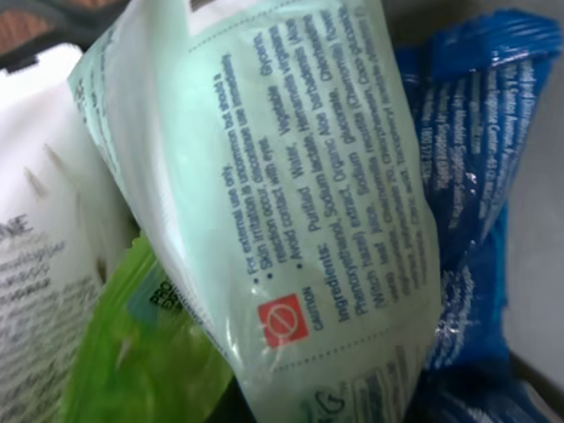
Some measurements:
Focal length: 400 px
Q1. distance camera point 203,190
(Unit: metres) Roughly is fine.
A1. The camera is 0.06 metres from point 203,190.

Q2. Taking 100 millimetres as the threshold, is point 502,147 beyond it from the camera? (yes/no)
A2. no

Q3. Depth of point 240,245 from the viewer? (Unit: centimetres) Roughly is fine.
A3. The depth is 6 centimetres.

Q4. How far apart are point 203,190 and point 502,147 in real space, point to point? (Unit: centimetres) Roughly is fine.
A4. approx 6 centimetres

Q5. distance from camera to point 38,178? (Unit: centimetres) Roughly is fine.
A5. Roughly 9 centimetres from the viewpoint.

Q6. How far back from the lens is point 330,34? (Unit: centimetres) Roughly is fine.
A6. Somewhere near 6 centimetres.

